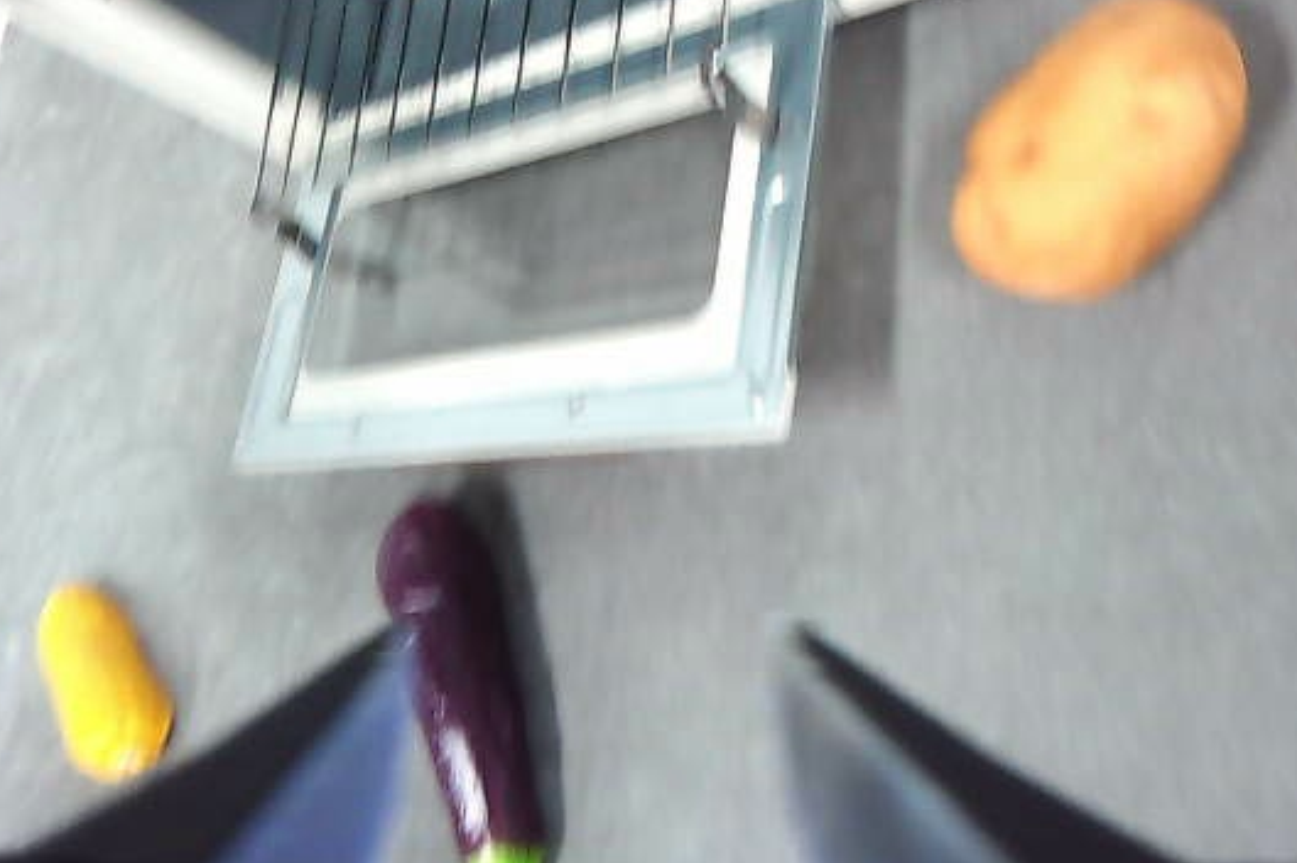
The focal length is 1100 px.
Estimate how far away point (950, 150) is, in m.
0.392
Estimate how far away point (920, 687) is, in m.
0.351
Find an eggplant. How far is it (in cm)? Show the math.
Location: (462, 707)
Endpoints: (423, 730), (525, 702)
Size in pixels = √((525 - 423)² + (730 - 702)²) = 106 px
Actual size ≈ 4.0 cm
Distance from the camera = focal length · actual size / size in pixels = 1100 · 4.0 / 106 = 41.5 cm
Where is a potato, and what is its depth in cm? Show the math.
Location: (1099, 145)
Endpoints: (1022, 68), (1185, 231)
Size in pixels = √((1185 - 1022)² + (231 - 68)²) = 231 px
Actual size ≈ 6.7 cm
Distance from the camera = focal length · actual size / size in pixels = 1100 · 6.7 / 231 = 31.9 cm
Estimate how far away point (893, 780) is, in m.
0.096
